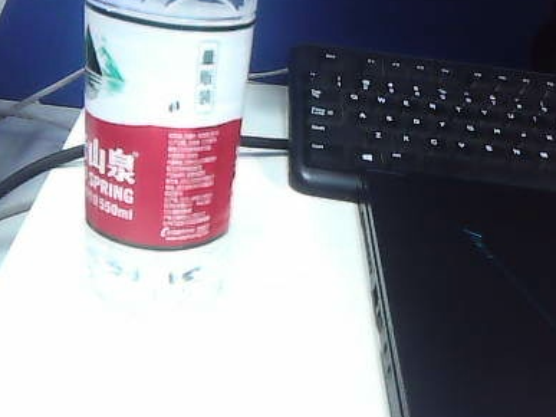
Q1. how far is pixel column 130, row 74 from pixel column 151, row 319 in real life
Measure in metres. Use a full sentence.
A1. The actual distance between pixel column 151, row 319 and pixel column 130, row 74 is close to 0.094 m.

Q2. Need to know the nearer one: pixel column 517, row 200 or pixel column 523, row 36. Use a full sentence.
A2. Of pixel column 523, row 36 and pixel column 517, row 200, the one nearer the lens is pixel column 517, row 200.

Q3. Which one is deeper in the image, pixel column 151, row 319 or pixel column 130, row 74? Use a full sentence.
A3. Between pixel column 130, row 74 and pixel column 151, row 319, the more distant from the lens is pixel column 151, row 319.

